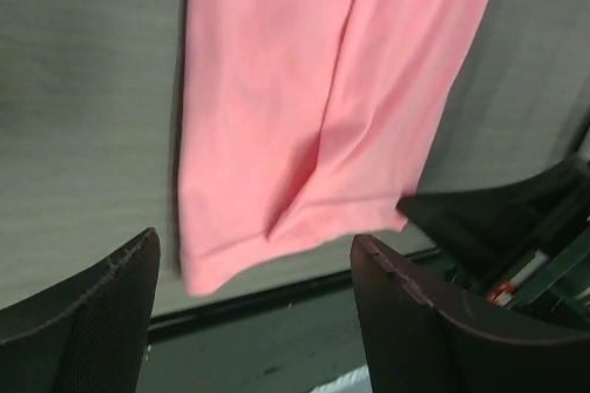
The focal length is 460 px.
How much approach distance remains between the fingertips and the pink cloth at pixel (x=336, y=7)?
14.0 cm
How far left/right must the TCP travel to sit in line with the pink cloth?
4.0 cm right
